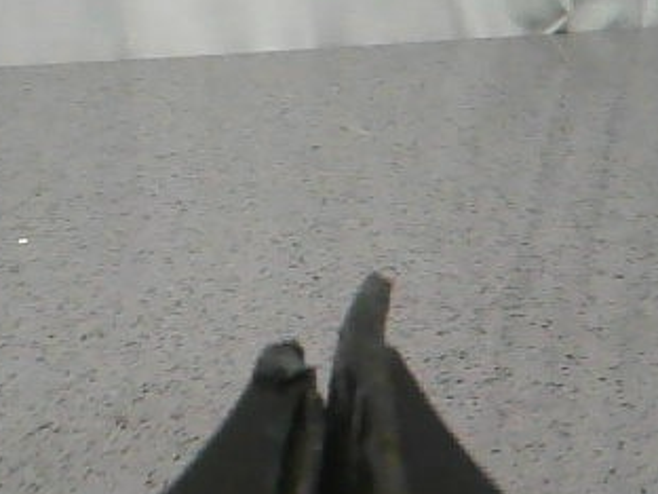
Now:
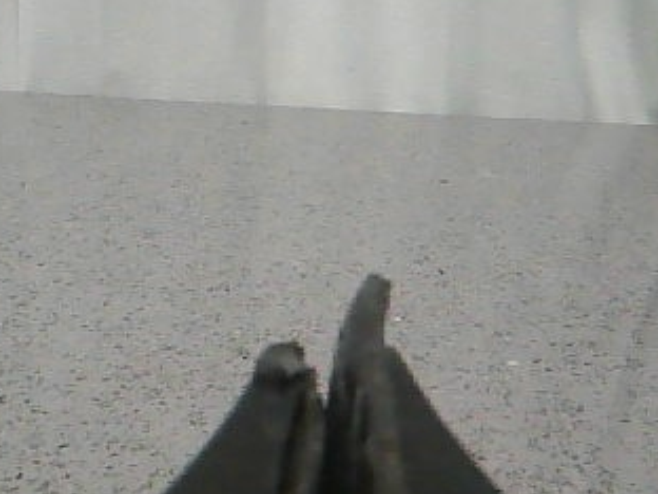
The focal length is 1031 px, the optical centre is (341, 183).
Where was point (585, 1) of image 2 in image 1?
out of view
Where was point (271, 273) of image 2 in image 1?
[140, 302]
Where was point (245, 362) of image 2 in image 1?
[118, 431]
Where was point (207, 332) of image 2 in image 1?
[78, 396]
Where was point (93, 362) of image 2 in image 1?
out of view
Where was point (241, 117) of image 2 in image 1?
[102, 80]
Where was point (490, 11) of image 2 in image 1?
out of view
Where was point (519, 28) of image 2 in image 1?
out of view
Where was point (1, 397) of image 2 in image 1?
out of view
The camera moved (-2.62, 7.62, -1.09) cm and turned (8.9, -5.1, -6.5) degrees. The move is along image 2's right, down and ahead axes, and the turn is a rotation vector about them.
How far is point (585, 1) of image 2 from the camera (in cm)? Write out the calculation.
In image 1: out of view, so can't triangulate
Depth ≈ 78.3 cm
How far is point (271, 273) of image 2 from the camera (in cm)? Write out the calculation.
In image 1: (140, 302)
Lens distortion: small
With the camera's turn undone = (140, 302) rotated by (-8.9, 5.1, 6.5) degrees = (208, 446)
Disparity in y = 446 - 273 = 173 px
Pixels from centre = 446 - 183 = 263 px
Depth = (focal length * move down - pixels from centre * move ahead) / disparity = (1031 * 7.62 - 263 * (-1.09)) / 173 = (7856.22 - (-286.67)) / 173 = 8142.89 / 173 = 47.1 cm
